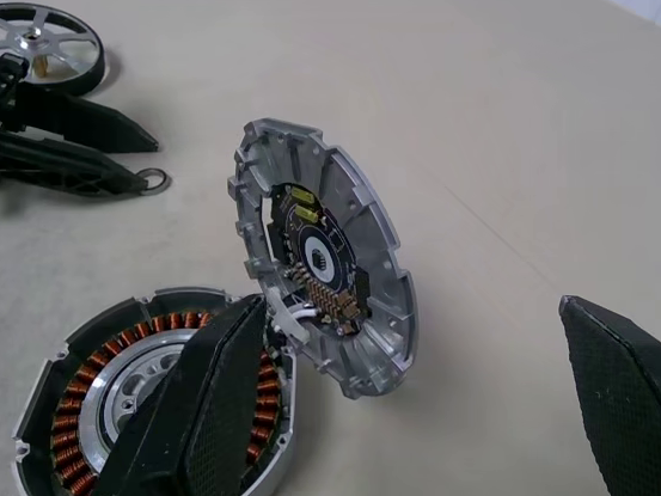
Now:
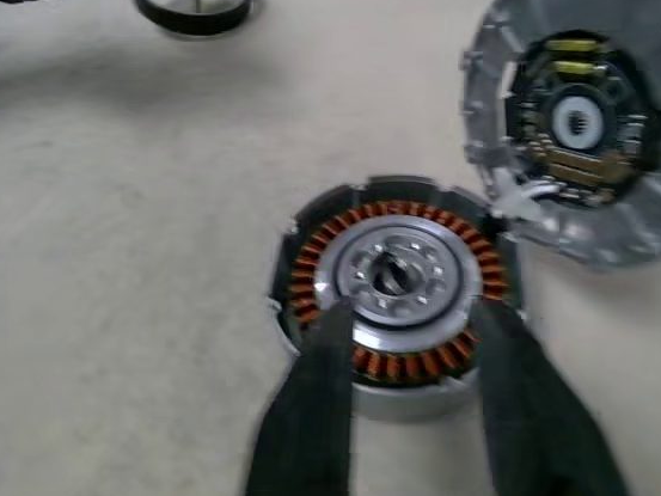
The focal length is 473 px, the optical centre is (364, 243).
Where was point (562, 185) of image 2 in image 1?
[319, 311]
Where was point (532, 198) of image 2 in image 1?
[297, 320]
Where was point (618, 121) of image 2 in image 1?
[344, 266]
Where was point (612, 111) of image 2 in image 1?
[337, 257]
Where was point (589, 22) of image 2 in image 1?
[305, 180]
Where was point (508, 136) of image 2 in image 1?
[276, 259]
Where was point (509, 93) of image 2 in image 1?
[272, 222]
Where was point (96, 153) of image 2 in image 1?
out of view
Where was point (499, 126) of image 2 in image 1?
[269, 248]
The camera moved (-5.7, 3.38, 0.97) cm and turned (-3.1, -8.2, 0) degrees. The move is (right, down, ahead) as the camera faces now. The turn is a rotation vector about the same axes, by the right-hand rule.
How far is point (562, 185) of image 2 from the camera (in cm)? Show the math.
Match in image 1: (319, 311)
Lens distortion: small
With the camera's turn undone = (319, 311) rotated by (3.1, 8.2, 0) degrees = (387, 285)
Parallax in x = 387 - 562 = -175 px
Pixels from centre = 387 - 364 = 23 px
Depth = (focal length × move right - pixels from centre × move ahead) / parallax = (473 × (-5.7) - 23 × 0.97) / (-175) = (-2696.1 - 22.31) / (-175) = -2718.41 / (-175) = 15.5 cm
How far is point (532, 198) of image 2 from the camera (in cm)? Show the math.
Match in image 1: (297, 320)
Lens distortion: small
With the camera's turn undone = (297, 320) rotated by (3.1, 8.2, 0) degrees = (365, 293)
Parallax in x = 365 - 532 = -167 px
Pixels from centre = 365 - 364 = 1 px
Depth = (focal length × move right - pixels from centre × move ahead) / parallax = (473 × (-5.7) - 1 × 0.97) / (-167) = (-2696.1 - 0.97) / (-167) = -2697.07 / (-167) = 16.2 cm
